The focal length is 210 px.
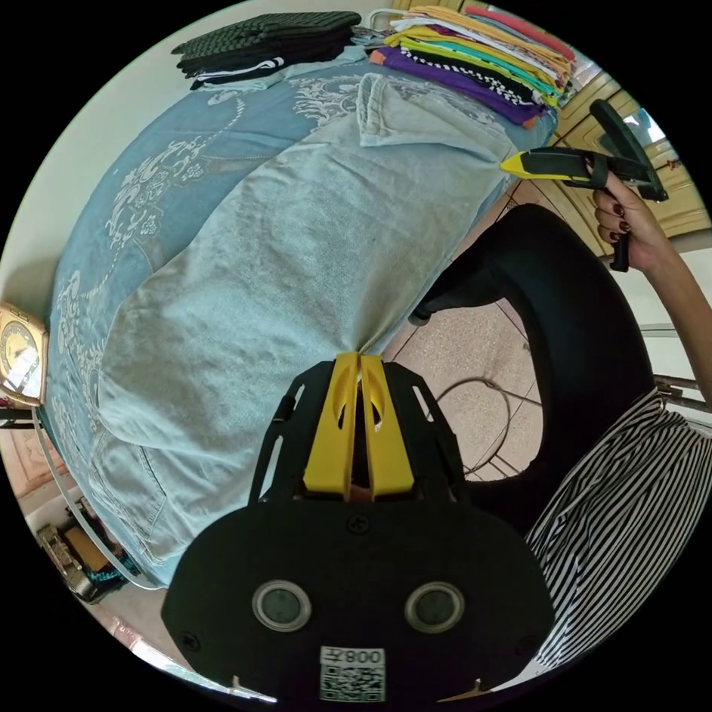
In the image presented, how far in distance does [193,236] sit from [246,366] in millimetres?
219

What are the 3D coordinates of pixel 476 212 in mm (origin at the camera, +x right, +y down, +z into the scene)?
(163, -196, 224)

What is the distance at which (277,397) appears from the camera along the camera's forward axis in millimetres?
215

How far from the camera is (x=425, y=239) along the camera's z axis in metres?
0.223

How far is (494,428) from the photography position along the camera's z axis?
861mm

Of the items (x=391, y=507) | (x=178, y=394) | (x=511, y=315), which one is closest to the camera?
(x=391, y=507)

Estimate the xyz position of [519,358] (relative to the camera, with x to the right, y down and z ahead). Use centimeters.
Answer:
(75.8, 0.6, 81.5)

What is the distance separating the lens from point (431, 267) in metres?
0.228

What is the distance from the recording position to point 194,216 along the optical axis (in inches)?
8.83

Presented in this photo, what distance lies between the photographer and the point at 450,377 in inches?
32.33

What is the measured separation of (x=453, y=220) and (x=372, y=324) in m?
0.176

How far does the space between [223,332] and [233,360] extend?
0.110ft

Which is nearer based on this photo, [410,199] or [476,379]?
[410,199]

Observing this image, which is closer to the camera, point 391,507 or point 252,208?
point 391,507

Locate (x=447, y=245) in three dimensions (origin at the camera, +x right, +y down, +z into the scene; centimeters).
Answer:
(11.0, -13.6, 22.6)

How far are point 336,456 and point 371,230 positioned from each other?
231 millimetres

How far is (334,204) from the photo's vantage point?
205 millimetres

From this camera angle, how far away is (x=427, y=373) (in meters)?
0.819

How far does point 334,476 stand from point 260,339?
181 millimetres

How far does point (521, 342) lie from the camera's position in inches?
31.75

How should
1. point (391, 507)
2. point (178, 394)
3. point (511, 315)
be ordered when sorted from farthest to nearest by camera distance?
point (511, 315)
point (178, 394)
point (391, 507)

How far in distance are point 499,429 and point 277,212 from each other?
115.2 cm

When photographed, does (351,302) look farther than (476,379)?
No
